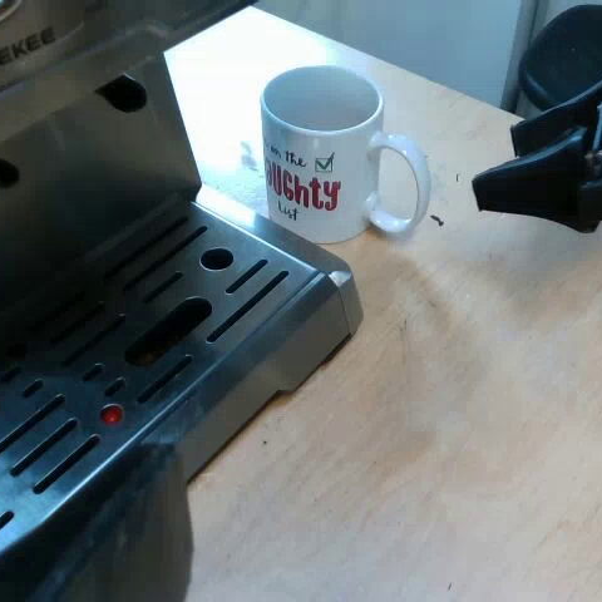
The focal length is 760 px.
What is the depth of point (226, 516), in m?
0.40
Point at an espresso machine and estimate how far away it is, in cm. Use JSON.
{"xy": [65, 138], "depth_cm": 37.9}
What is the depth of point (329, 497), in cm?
40.6
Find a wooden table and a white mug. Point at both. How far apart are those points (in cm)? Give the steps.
Wooden table: at (492, 376), depth ≈ 46.9 cm
White mug: at (322, 151), depth ≈ 47.5 cm
Gap in the image plane ≈ 17.5 cm
Depth gap = 47.5 − 46.9 = 0.6 cm
Total distance = √(gap in the image plane² + depth gap²) = √(17.5² + 0.6²) = 17.5 cm
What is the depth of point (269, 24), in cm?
74.5
